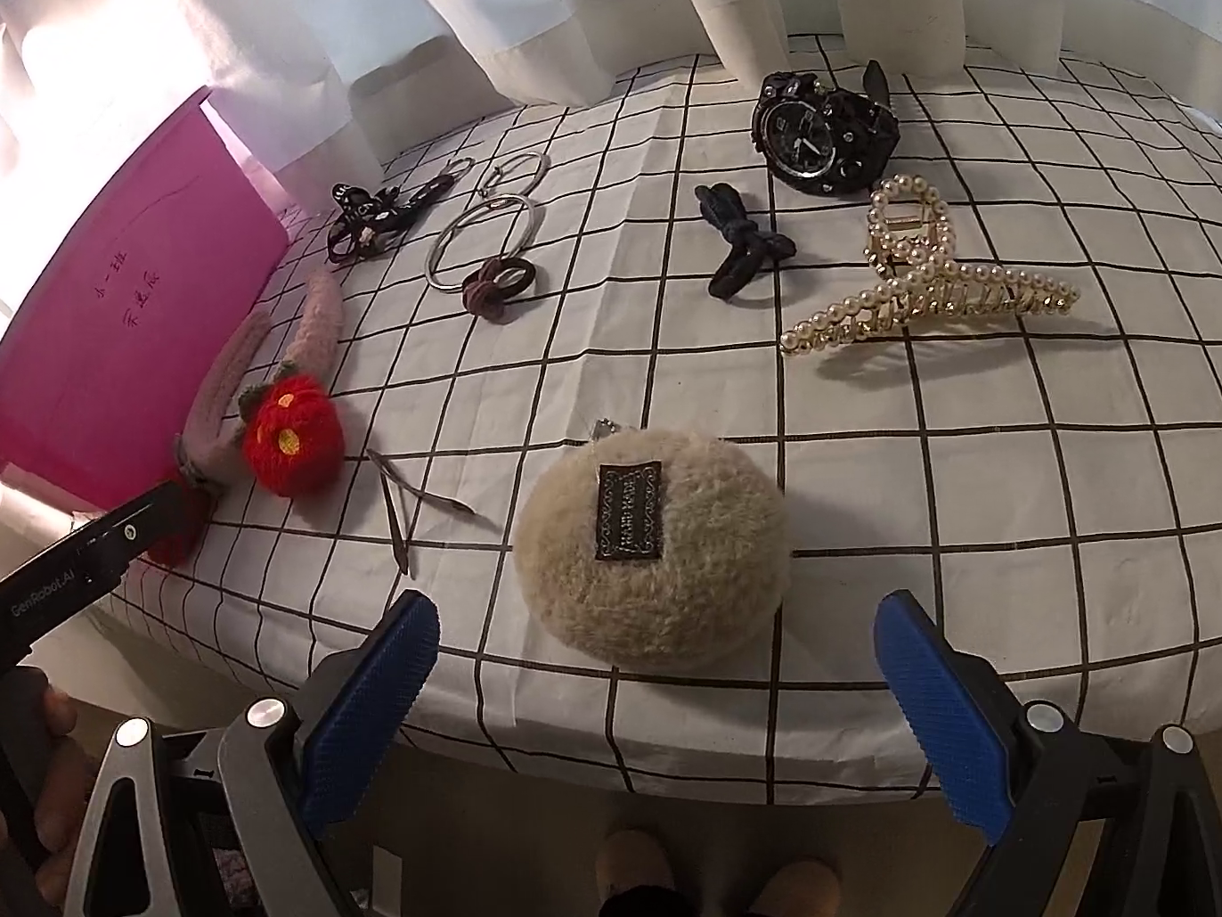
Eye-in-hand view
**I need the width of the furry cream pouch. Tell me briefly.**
That'd be about 73 mm.

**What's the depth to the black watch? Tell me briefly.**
Its depth is about 196 mm.

